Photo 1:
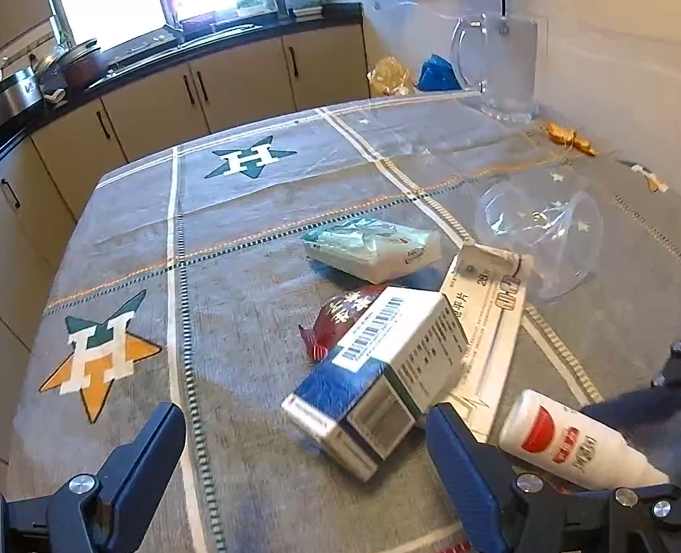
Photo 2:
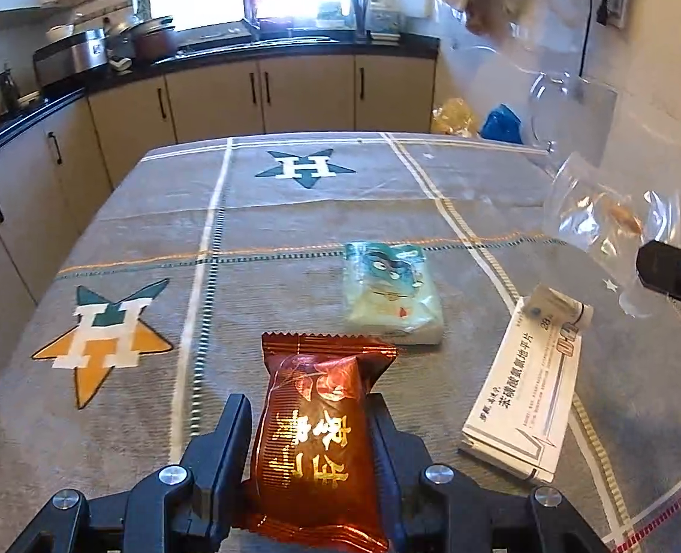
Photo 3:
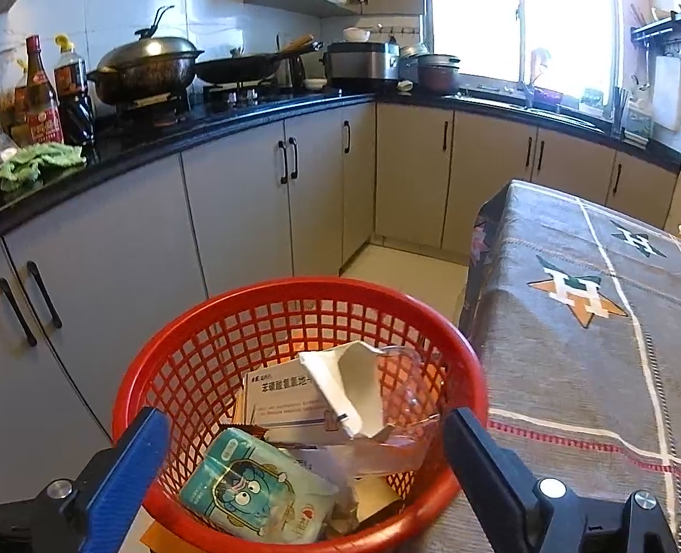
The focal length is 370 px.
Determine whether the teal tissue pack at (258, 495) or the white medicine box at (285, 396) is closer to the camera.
the teal tissue pack
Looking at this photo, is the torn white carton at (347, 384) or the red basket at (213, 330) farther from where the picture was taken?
the red basket
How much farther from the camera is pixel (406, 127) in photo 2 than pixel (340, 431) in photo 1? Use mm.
1336 millimetres
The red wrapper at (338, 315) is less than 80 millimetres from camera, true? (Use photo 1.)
no
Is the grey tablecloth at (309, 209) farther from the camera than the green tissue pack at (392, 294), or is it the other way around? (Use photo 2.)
the grey tablecloth
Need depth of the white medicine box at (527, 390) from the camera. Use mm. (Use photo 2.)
165 millimetres
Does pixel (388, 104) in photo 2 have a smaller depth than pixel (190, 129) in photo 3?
no
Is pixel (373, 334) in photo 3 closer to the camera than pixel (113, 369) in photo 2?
no
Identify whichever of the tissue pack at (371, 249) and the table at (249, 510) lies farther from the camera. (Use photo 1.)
the tissue pack
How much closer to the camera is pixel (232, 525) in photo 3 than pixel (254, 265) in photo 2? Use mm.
97 millimetres
